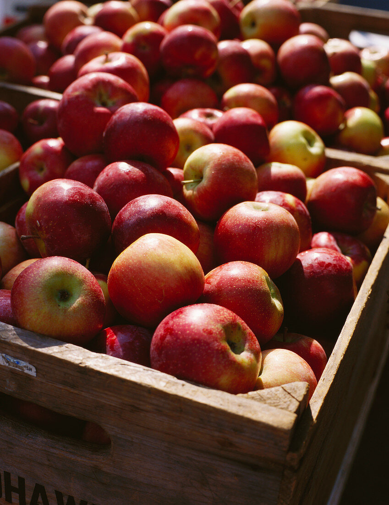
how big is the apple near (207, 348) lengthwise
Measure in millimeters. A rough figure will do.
75 mm.

